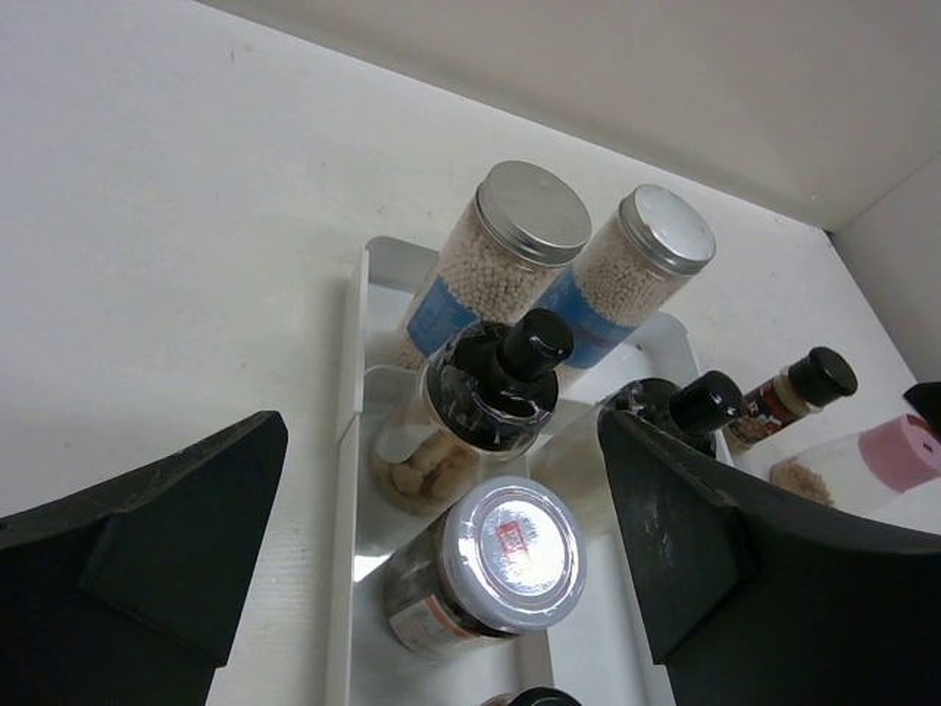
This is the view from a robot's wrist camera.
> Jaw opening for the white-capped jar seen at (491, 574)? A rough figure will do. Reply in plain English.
Around 6 cm, I'd say.
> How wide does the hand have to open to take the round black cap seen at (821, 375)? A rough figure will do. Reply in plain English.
Maybe 4 cm.
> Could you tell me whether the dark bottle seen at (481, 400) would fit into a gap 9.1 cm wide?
yep
